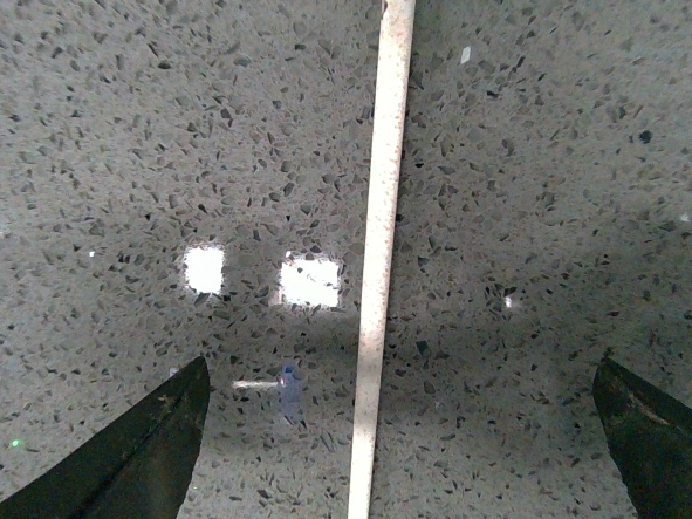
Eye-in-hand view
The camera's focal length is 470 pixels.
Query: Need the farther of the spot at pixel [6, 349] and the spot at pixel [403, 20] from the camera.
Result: spot at pixel [6, 349]
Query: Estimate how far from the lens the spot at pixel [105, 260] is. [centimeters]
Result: 12
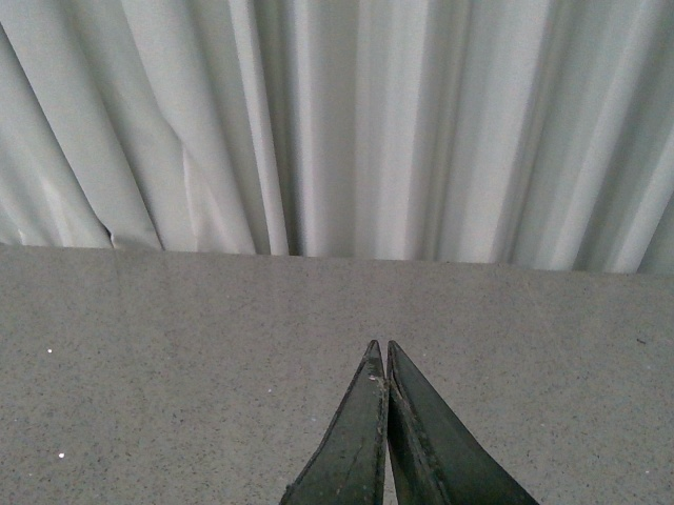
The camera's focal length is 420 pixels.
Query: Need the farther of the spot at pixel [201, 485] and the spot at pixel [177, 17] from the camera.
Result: spot at pixel [177, 17]
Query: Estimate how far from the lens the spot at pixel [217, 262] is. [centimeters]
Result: 65
